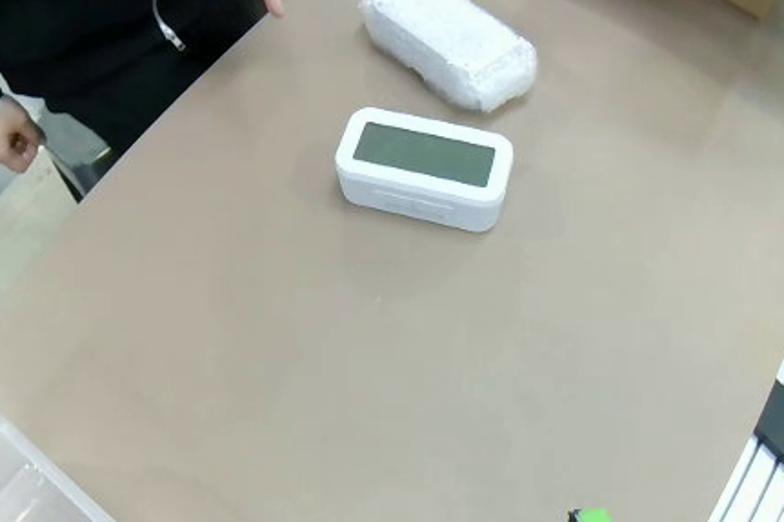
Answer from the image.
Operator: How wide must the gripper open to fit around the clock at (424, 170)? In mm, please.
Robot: 85 mm
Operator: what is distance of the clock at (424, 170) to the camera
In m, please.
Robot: 0.495 m
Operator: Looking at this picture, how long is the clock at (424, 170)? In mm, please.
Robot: 136 mm
